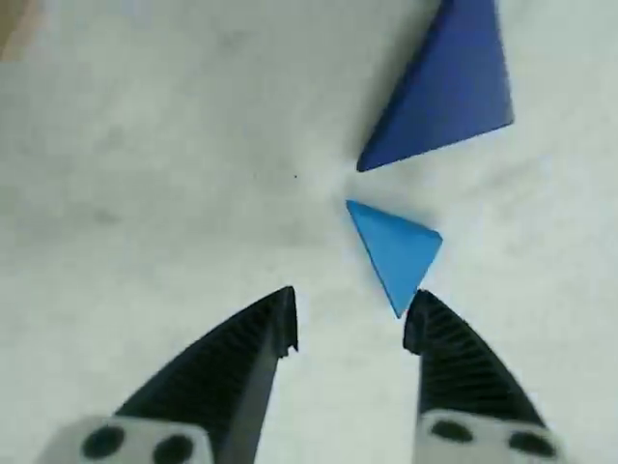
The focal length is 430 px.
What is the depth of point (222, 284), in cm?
16.1
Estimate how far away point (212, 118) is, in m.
0.137
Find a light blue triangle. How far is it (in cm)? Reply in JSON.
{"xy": [396, 249], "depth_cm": 15.1}
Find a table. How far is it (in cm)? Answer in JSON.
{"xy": [146, 145], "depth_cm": 14.0}
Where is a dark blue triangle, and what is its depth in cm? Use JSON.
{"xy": [449, 92], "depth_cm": 12.8}
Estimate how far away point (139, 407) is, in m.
0.082
